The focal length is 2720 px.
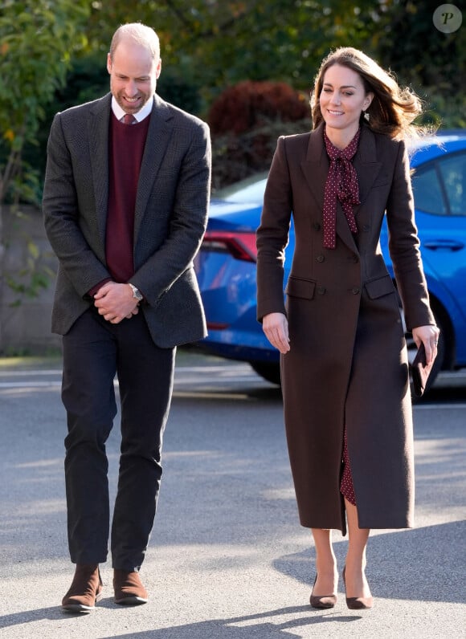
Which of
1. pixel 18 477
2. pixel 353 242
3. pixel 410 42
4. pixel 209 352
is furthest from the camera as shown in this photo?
pixel 410 42

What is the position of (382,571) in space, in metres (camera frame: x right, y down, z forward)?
(0.55, 0.93, 10.06)

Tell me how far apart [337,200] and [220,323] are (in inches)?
327

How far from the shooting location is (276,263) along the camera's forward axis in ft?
30.4

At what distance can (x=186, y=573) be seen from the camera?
9969mm

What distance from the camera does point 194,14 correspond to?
4066 centimetres

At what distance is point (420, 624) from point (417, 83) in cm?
2585

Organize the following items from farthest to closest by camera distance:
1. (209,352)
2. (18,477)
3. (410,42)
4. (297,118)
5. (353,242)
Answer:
(410,42), (297,118), (209,352), (18,477), (353,242)

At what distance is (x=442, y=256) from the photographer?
57.9ft

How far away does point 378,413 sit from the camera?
29.4 feet

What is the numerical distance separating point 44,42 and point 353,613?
46.7 feet

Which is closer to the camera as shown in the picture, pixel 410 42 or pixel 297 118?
pixel 297 118

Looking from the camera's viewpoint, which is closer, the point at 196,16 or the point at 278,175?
the point at 278,175

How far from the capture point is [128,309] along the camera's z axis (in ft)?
29.4

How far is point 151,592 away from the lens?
9469 mm

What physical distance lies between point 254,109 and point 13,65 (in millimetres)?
5614

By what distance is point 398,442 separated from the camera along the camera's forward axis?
29.5ft

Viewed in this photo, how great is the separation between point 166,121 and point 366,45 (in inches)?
1135

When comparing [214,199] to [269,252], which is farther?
[214,199]

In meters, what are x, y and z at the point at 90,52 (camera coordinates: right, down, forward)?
(-1.63, -3.06, 31.11)

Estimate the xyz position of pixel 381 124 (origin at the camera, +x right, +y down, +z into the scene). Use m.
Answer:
(0.50, -0.66, 9.24)

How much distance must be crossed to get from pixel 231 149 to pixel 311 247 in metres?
18.4

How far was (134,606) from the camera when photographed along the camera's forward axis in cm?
908
